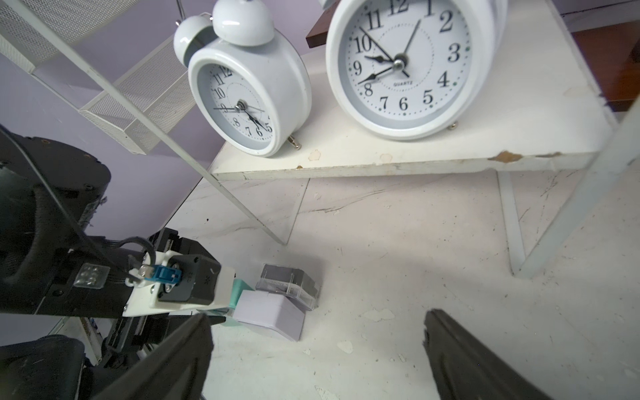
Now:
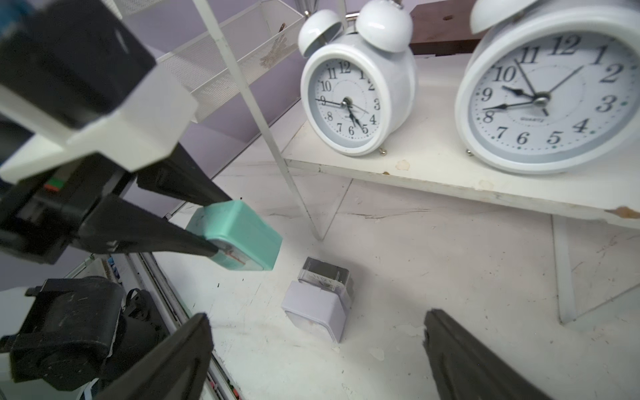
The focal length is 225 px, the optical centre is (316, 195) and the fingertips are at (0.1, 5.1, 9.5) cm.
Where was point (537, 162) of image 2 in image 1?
[420, 125]
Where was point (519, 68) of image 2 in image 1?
[369, 35]
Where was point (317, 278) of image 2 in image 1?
[274, 284]
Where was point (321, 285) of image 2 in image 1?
[278, 290]
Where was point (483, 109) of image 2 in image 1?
[359, 83]
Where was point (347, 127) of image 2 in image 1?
[254, 129]
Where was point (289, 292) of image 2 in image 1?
[241, 303]
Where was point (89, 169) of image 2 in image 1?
out of view
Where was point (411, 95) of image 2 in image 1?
[300, 84]
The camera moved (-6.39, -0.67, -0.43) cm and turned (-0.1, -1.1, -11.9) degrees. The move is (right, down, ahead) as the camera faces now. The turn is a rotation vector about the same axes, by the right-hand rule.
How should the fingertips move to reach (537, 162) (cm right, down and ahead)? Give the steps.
Match in image 1: (420, 125)
Lens distortion: small
Without the rotation = (420, 125) rotated by (0.1, 1.1, 11.9) degrees = (438, 148)
Disparity in x = 438 - 537 = -99 px
Pixels from centre = 438 - 316 = 122 px
Depth = (focal length * move right - pixels from centre * move ahead) / disparity = (225 * (-6.39) - 122 * (-0.43)) / (-99) = (-1437.75 - (-52.46)) / (-99) = -1385.29 / (-99) = 14.0 cm
Right of the camera ~ 13.8 cm
Down from the camera ~ -1.9 cm
From the fingertips = (right, down, depth) - fingertips = (13.8, -1.9, 14.0) - (0.1, 5.1, 9.5) = (13.7, -7.0, 4.5) cm
Would closing now pinch that exact spot? no
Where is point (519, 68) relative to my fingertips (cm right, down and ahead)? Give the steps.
Match in image 1: (369, 35)
Lens distortion: small
Without the rotation = (369, 35) rotated by (0.1, 1.1, 11.9) degrees = (406, 48)
Disparity in x = 406 - 519 = -113 px
Pixels from centre = 406 - 316 = 90 px
Depth = (focal length * move right - pixels from centre * move ahead) / disparity = (225 * (-6.39) - 90 * (-0.43)) / (-113) = (-1437.75 - (-38.7)) / (-113) = -1399.05 / (-113) = 12.4 cm
Right of the camera ~ 11.3 cm
Down from the camera ~ -6.6 cm
From the fingertips = (right, down, depth) - fingertips = (11.3, -6.6, 12.4) - (0.1, 5.1, 9.5) = (11.2, -11.7, 2.9) cm
Would closing now pinch that exact spot? no
